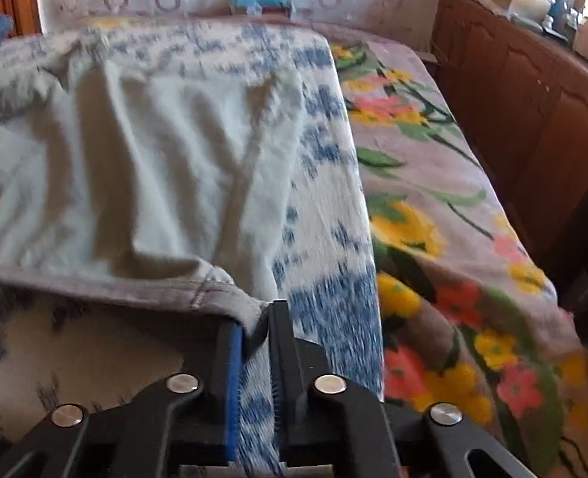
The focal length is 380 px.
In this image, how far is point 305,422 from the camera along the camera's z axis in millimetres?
70

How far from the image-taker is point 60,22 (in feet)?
5.56

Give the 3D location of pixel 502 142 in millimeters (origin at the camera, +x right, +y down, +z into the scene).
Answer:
(885, -384, 1373)

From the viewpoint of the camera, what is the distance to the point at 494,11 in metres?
1.32

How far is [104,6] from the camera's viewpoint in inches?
65.93

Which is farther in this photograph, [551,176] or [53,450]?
[551,176]

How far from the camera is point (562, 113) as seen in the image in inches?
39.35

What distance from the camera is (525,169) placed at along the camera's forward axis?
4.054 ft

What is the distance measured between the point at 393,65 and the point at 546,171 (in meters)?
0.68

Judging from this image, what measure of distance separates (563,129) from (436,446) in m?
1.36

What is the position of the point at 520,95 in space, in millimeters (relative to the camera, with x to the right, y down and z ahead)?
(913, -541, 1215)

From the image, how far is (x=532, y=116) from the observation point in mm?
1161

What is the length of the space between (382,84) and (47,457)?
1197mm

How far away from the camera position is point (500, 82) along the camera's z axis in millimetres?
1336

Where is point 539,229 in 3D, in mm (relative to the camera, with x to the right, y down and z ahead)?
(895, -19, 1162)

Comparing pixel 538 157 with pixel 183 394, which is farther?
pixel 538 157

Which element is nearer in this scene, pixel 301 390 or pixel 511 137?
pixel 301 390

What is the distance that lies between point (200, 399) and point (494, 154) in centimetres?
167.4

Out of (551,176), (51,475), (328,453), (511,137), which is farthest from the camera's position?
(511,137)

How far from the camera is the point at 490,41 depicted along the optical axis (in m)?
1.36

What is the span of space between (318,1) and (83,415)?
7.022 ft

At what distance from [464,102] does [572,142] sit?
767 millimetres

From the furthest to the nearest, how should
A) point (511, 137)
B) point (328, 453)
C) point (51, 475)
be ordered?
point (511, 137)
point (328, 453)
point (51, 475)
